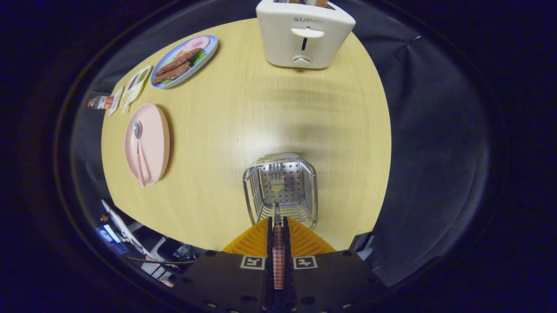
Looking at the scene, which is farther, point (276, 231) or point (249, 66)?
point (249, 66)

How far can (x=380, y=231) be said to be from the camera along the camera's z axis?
0.308 meters

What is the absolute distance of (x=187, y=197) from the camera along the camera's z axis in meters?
0.250

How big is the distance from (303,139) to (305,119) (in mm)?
41

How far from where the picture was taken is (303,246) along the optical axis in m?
0.082

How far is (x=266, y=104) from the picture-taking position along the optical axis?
23.0 centimetres

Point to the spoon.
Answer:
[139,152]

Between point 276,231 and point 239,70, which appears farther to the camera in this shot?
point 239,70

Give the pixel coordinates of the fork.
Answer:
(277, 185)

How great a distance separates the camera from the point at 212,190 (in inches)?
9.94

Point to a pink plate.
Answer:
[154, 130]

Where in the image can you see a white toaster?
[304,34]

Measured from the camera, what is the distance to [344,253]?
0.062 meters

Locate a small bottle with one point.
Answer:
(99, 102)

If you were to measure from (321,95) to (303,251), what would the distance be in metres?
0.264

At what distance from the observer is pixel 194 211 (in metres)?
0.257

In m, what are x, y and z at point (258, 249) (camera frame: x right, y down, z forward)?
(-0.017, 0.073, 0.078)

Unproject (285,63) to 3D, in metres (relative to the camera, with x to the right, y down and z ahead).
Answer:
(0.005, -0.195, 0.191)

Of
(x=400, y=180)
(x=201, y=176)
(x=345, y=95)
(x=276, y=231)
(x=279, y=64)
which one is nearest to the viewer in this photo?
(x=276, y=231)

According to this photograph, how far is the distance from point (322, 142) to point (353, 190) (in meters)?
0.132

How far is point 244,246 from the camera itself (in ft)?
0.266

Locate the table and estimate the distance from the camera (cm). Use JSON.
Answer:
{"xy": [261, 113], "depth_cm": 23.3}

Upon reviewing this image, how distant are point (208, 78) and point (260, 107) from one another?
0.481ft
